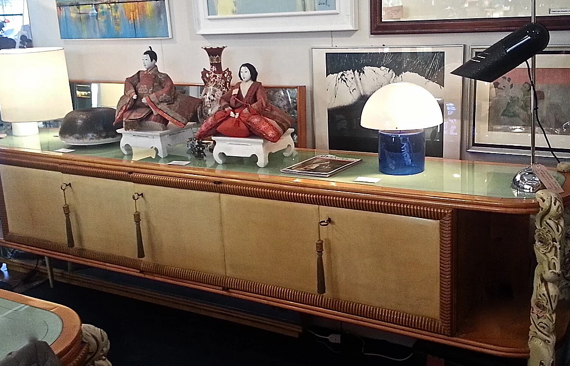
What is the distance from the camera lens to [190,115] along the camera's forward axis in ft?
8.77

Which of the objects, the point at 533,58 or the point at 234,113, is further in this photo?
the point at 234,113

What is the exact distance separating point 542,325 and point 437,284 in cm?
32

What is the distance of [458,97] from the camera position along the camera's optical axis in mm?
2363

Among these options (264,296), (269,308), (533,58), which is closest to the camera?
(533,58)

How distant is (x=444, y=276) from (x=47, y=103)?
2.11 metres

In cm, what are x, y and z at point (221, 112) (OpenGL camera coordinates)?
(-24, 27, -240)

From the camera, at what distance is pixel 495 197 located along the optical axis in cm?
188

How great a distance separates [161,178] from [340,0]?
0.99 metres

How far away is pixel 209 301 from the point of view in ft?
10.1

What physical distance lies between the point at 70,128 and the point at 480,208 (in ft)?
6.08

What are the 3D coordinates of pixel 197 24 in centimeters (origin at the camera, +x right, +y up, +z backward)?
(-40, 72, -285)

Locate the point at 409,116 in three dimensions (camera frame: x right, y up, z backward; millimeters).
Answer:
(414, 223, -2110)

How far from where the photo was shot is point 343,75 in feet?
8.40

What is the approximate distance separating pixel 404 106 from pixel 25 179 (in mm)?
1781

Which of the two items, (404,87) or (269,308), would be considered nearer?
(404,87)

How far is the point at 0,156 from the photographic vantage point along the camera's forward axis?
2.92 meters

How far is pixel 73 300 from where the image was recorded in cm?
329

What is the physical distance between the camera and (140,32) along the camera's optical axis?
302cm

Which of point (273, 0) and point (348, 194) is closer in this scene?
point (348, 194)

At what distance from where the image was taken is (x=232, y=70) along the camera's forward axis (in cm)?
283

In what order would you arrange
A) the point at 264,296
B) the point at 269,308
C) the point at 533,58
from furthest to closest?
the point at 269,308 → the point at 264,296 → the point at 533,58

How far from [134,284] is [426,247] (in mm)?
1848
